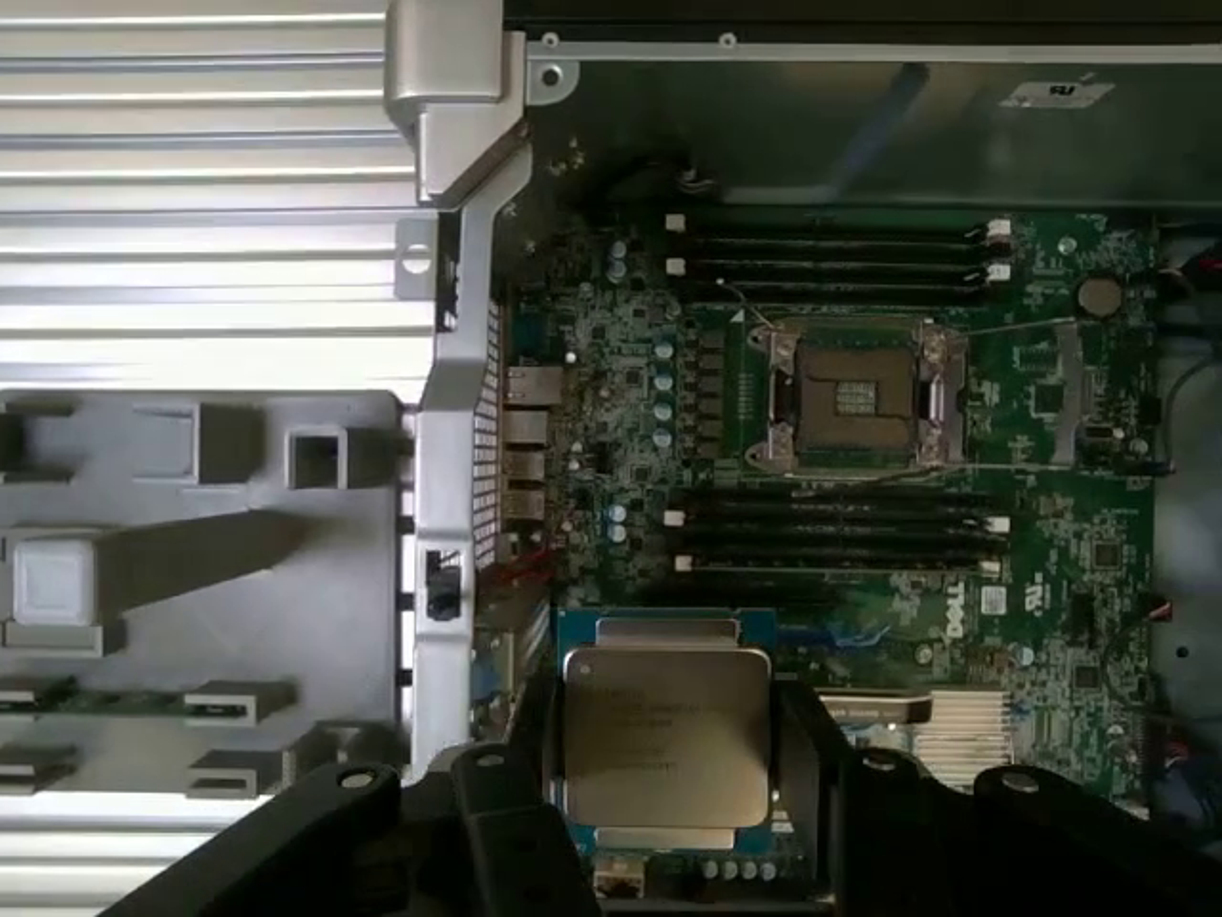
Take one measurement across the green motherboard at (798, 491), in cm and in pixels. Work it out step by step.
Actual size ≈ 29.6 cm
Opposite edges: (538, 478), (1152, 509)
Apparent size = sqrt((1152 - 538)^2 + (509 - 478)^2) = 615 px
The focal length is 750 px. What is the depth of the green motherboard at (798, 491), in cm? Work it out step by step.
Distance = focal length * actual size / apparent size = 750 * 29.6 / 615 = 36.1 cm
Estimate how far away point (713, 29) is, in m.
0.211
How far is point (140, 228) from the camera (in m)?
0.384
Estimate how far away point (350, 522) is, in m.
0.380
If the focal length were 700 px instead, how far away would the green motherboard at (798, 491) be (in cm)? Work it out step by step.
Distance = focal length * actual size / apparent size = 700 * 29.6 / 615 = 33.7 cm
